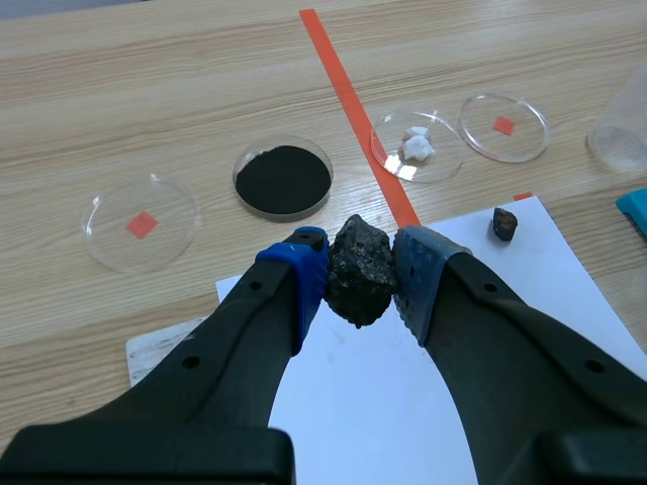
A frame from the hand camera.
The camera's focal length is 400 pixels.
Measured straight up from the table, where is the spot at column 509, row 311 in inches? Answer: 8.0 inches.
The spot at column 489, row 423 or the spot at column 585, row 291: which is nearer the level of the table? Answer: The spot at column 585, row 291.
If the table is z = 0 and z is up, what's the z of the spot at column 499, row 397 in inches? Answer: 7.6 inches.
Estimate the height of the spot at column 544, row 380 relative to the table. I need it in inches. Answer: 8.2 inches.
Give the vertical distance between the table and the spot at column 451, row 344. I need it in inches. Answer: 7.0 inches.
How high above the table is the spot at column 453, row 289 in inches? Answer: 7.4 inches.
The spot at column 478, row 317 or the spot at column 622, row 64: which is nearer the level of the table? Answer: The spot at column 622, row 64.
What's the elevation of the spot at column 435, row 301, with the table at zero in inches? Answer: 7.0 inches.
